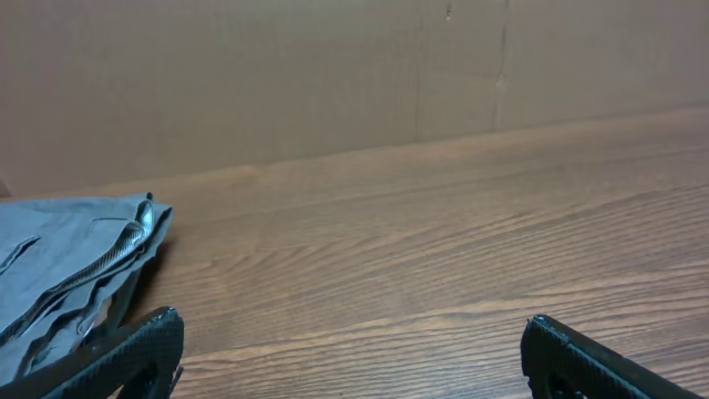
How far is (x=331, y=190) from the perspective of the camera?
51.5 cm

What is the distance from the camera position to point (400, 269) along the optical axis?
361 mm

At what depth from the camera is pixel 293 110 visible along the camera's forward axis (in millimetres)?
582

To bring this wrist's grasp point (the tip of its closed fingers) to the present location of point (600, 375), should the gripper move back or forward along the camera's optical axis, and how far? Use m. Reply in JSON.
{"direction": "back", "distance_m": 0.029}

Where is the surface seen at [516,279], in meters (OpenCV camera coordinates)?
(0.151, 0.074, 0.336)

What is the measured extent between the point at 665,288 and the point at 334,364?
0.30 meters

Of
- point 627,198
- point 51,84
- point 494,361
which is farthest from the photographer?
point 51,84

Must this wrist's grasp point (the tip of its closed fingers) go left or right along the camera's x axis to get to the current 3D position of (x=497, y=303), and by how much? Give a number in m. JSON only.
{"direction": "right", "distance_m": 0.126}

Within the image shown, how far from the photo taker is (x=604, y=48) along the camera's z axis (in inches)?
24.66

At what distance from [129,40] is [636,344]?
0.67 meters

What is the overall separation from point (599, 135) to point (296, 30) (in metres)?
0.53

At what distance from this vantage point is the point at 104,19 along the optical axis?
481mm

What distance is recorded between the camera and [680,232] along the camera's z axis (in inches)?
14.90

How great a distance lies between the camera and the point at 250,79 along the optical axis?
0.55 metres

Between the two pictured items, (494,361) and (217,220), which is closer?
(494,361)

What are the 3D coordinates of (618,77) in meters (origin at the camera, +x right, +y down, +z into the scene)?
(0.485, -0.227, 0.655)

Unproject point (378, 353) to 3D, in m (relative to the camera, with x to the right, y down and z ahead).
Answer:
(0.018, 0.119, 0.280)

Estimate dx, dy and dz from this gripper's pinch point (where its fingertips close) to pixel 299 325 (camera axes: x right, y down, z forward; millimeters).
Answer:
(-47, 74, 214)

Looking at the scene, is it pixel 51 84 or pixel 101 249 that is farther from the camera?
pixel 51 84

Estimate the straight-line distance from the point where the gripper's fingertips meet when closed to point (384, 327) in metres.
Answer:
0.22

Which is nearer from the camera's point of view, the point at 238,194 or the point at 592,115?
the point at 238,194

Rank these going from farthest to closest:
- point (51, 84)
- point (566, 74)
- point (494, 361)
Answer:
point (566, 74) → point (51, 84) → point (494, 361)

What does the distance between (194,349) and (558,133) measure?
642 mm

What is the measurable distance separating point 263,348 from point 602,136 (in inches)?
24.63

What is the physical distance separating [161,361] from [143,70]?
55.4 cm

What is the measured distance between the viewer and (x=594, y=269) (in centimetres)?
34.0

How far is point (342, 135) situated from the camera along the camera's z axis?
61.6cm
